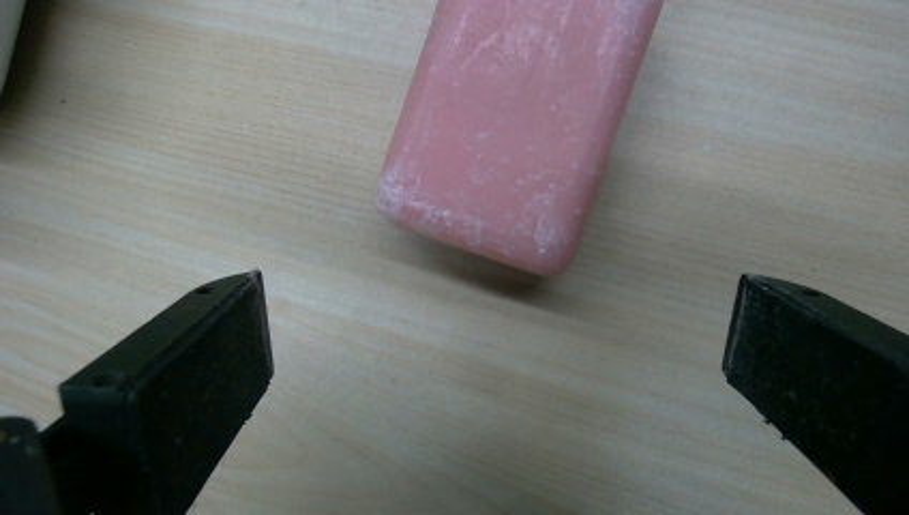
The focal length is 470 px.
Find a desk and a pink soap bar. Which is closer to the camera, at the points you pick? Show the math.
Desk: pixel (324, 376), depth ≈ 15.2 cm
Pink soap bar: pixel (519, 121), depth ≈ 10.8 cm
Compare the depths: 10.8 < 15.2
Closer: pink soap bar
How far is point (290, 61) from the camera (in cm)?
15.1
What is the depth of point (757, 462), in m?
0.13
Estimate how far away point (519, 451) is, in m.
0.14
